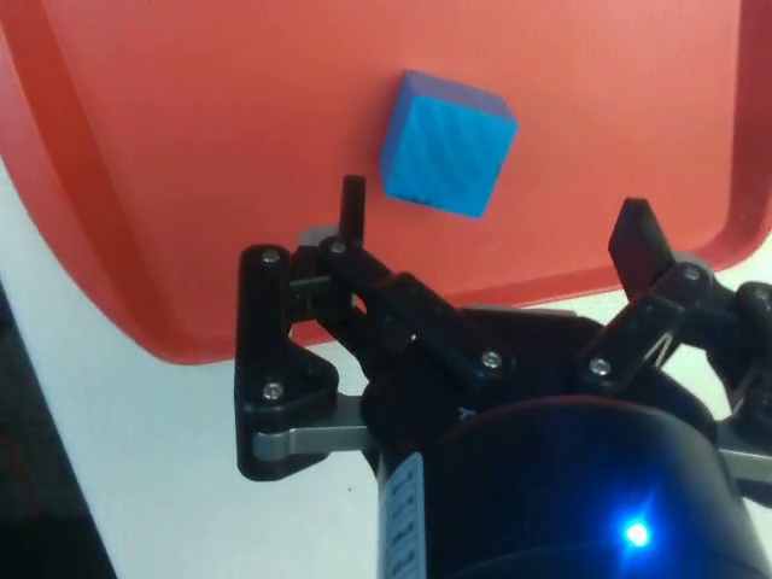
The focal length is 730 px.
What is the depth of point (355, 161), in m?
0.370
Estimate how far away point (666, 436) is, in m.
0.117
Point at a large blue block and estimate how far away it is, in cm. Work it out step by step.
Location: (451, 129)
Edge pixels: (431, 205), (464, 86)
Apparent size = √((464 - 431)² + (205 - 86)²) = 123 px
Actual size ≈ 5.7 cm
Depth = focal length × actual size / apparent size = 730 × 5.7 / 123 = 33.8 cm
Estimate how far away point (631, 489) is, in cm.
10.6
